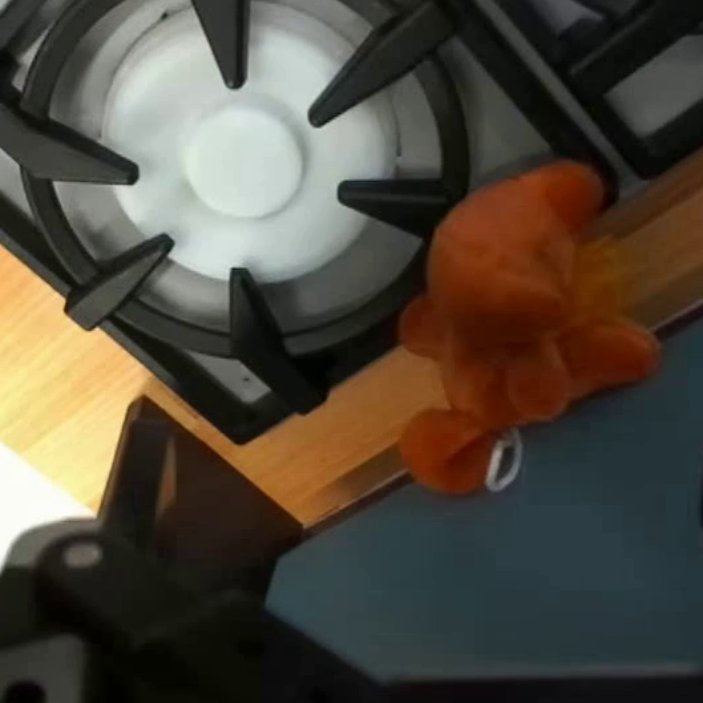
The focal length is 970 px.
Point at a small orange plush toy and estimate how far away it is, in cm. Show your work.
Pixel: (528, 336)
Endpoints: (459, 205), (538, 421)
Size in pixels = sqrt((538 - 459)^2 + (421 - 205)^2) = 230 px
Real size ≈ 5.1 cm
Distance = focal length * real size / size in pixels = 970 * 5.1 / 230 = 21.5 cm
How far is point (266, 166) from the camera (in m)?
0.250
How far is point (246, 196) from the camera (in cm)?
25.6
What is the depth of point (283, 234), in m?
0.261
